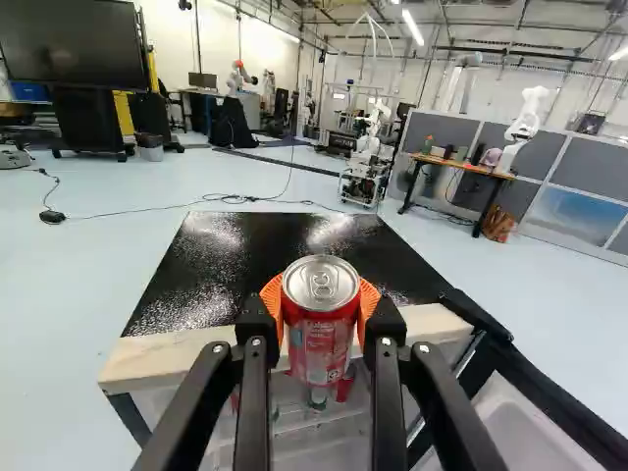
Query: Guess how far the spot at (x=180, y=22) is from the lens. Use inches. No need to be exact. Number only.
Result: 194
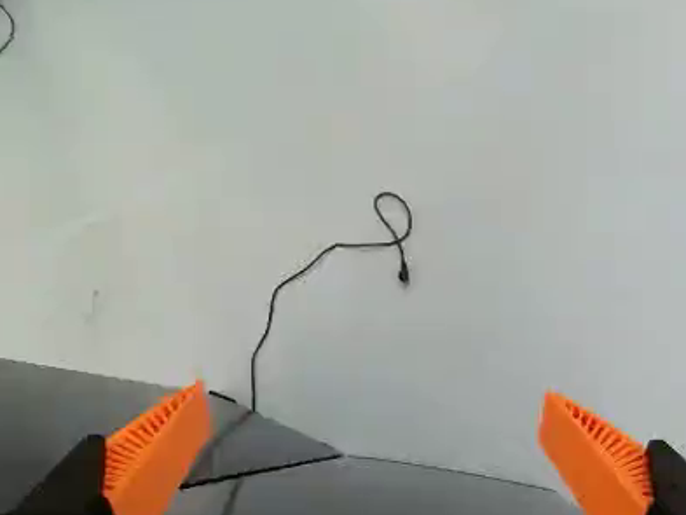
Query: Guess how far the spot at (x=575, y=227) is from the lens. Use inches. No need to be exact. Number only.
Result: 41
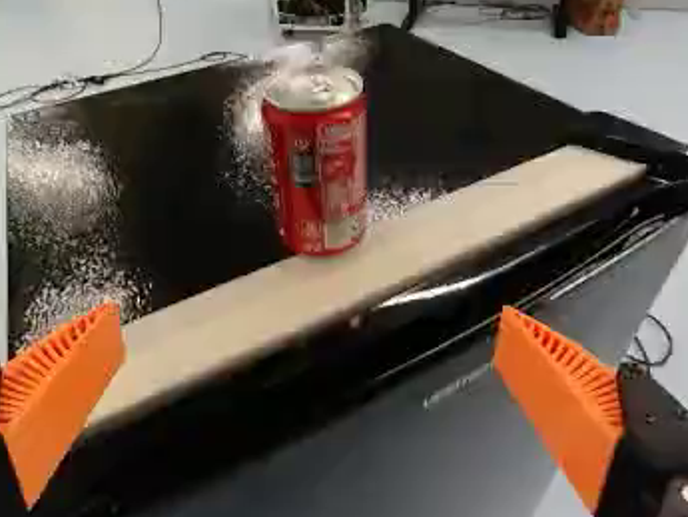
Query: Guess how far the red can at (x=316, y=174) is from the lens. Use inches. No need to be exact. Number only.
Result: 10
